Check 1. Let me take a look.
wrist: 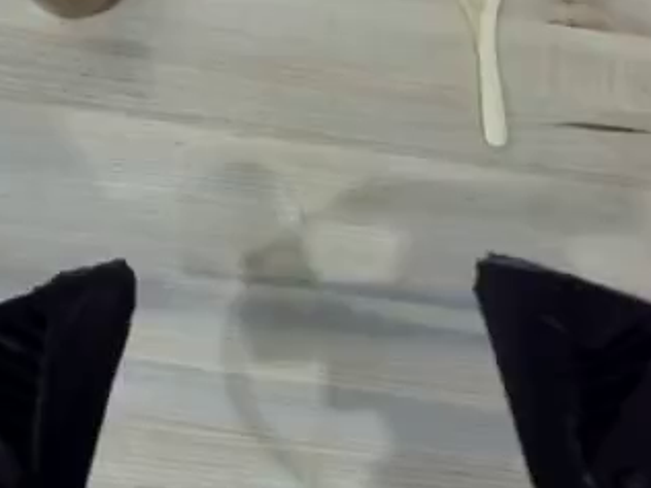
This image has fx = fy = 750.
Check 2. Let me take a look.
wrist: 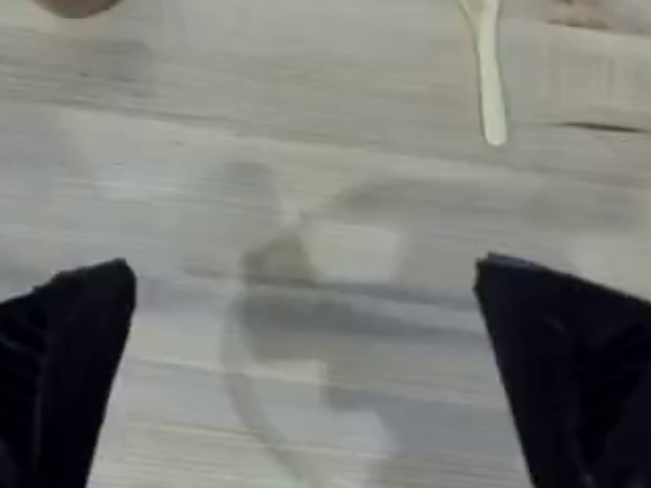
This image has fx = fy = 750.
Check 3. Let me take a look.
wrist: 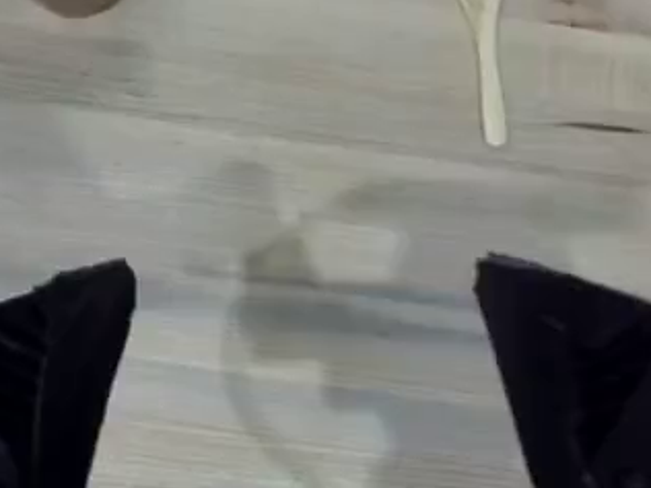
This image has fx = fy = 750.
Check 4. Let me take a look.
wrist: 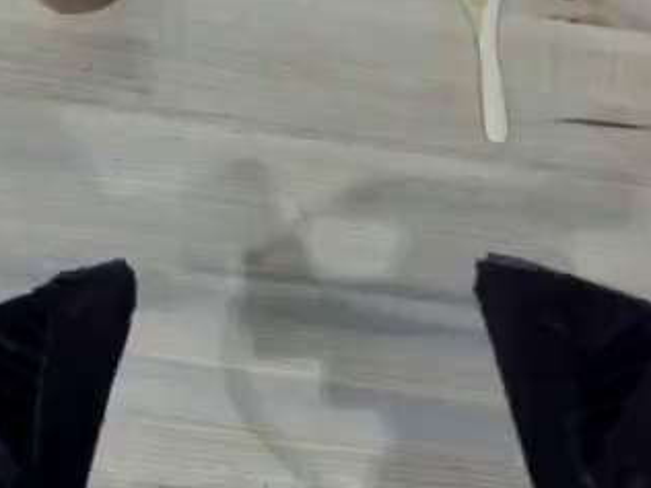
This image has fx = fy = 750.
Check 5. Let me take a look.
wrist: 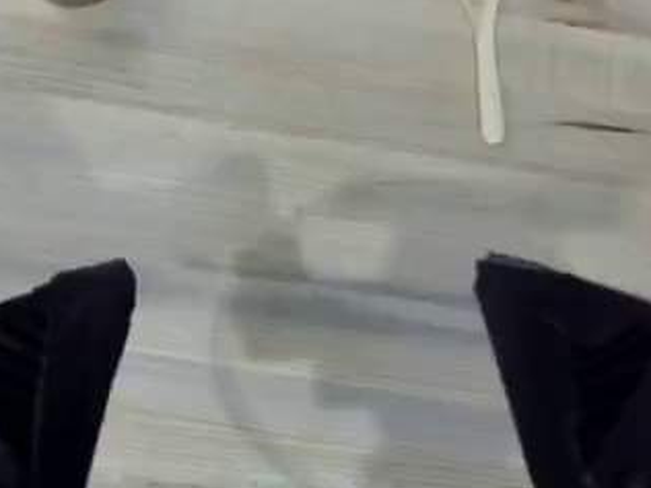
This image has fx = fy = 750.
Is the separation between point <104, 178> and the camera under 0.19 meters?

Nope

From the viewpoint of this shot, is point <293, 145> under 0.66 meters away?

Yep

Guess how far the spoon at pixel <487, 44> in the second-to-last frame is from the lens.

0.457 meters

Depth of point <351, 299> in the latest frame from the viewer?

0.464 meters

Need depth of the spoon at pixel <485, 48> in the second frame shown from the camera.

0.458 meters

